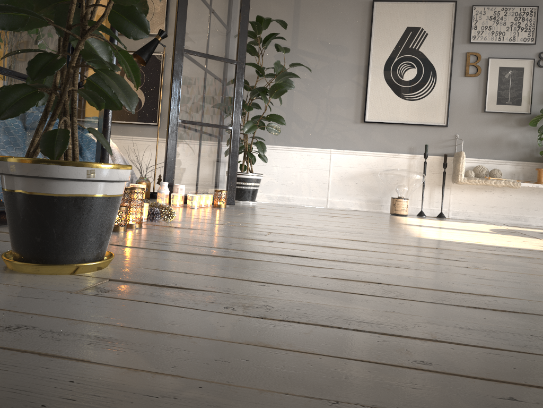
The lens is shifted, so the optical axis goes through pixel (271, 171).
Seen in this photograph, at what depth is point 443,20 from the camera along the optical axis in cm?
461

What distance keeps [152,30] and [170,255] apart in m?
4.10

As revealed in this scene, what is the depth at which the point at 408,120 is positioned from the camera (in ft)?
15.3

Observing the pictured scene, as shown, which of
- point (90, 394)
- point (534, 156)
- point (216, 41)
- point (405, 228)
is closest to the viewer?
point (90, 394)

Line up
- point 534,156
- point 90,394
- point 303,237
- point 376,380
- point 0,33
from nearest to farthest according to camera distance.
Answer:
point 90,394 < point 376,380 < point 0,33 < point 303,237 < point 534,156

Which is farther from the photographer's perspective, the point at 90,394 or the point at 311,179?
the point at 311,179

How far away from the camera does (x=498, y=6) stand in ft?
14.8

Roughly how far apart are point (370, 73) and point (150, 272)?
153 inches

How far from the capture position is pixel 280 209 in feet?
13.5

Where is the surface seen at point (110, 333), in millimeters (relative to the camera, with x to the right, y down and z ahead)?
(-284, 283, 825)

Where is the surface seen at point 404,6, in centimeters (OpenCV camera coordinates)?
(132, -164, 468)

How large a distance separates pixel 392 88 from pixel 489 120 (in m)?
0.97

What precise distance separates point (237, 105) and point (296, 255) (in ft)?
7.83

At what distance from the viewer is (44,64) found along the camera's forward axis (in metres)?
1.21

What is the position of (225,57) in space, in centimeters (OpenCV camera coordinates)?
(-39, -95, 390)

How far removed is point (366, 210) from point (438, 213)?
0.69 meters

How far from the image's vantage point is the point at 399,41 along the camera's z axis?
4.68m

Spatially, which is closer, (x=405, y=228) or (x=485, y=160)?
(x=405, y=228)

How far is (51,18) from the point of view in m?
1.65

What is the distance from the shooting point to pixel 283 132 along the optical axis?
490 cm

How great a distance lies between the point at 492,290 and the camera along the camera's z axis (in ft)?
4.65

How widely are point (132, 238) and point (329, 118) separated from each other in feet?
10.7
